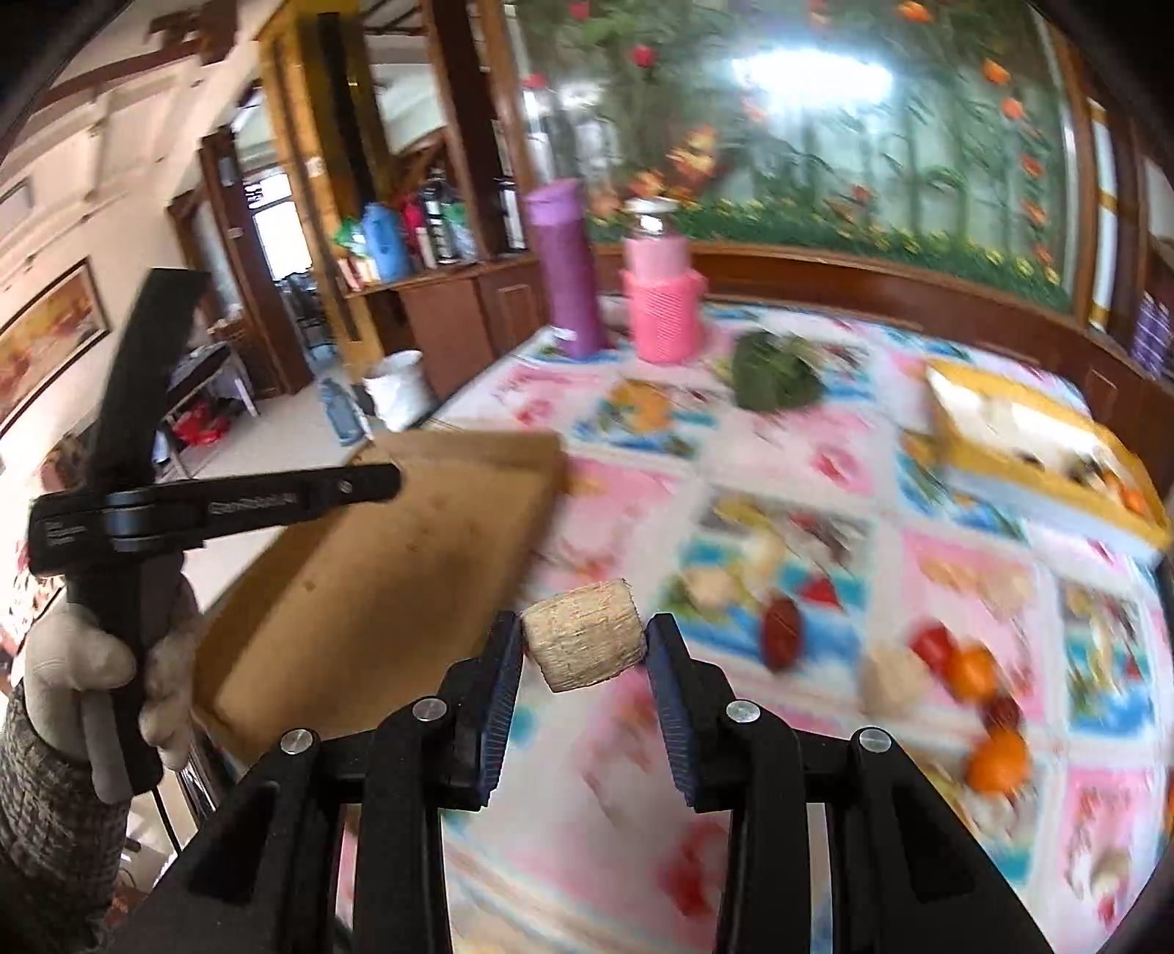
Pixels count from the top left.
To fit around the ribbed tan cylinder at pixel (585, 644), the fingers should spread 3 cm.
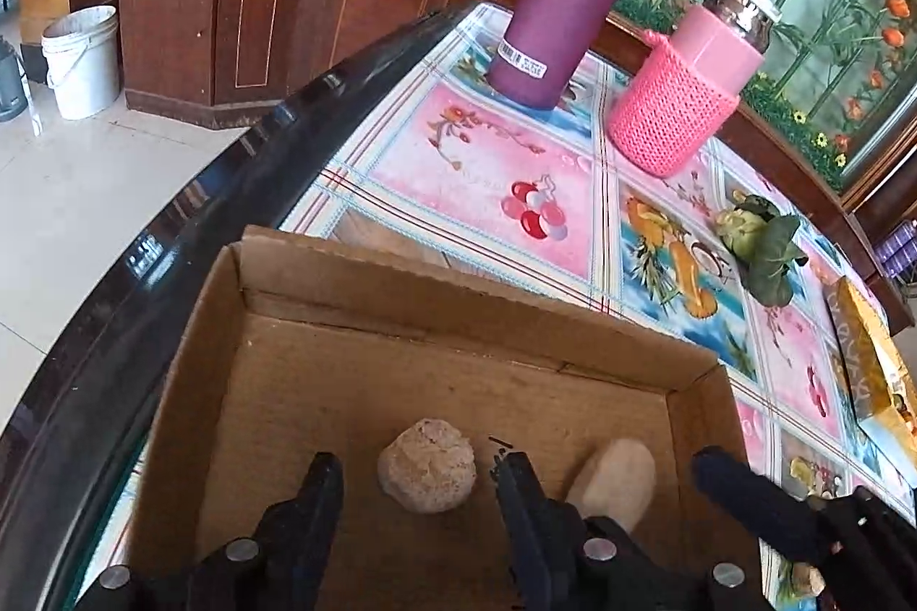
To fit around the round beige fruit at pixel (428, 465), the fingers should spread 3 cm.
